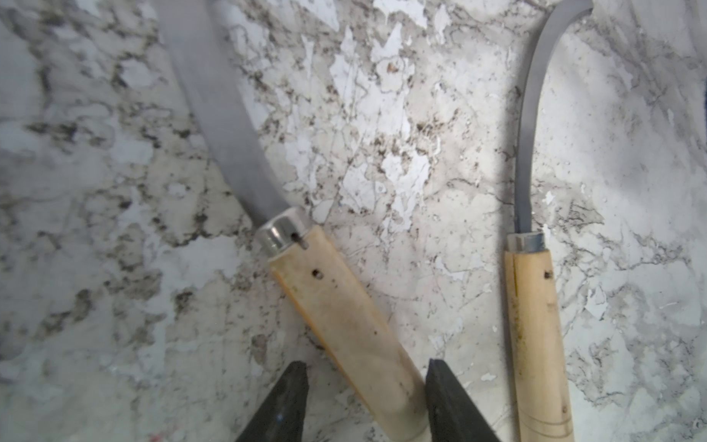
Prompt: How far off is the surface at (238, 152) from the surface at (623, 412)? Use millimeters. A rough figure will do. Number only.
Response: 287

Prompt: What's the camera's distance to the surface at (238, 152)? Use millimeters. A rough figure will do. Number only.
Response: 88

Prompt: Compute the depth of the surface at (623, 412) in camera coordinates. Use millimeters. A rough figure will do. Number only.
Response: 174

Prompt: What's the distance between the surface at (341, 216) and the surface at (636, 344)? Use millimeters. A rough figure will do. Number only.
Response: 240

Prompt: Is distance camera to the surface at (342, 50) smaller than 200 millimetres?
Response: Yes.

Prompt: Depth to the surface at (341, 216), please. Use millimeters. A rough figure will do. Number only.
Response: 102

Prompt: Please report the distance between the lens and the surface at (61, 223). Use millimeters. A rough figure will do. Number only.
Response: 74

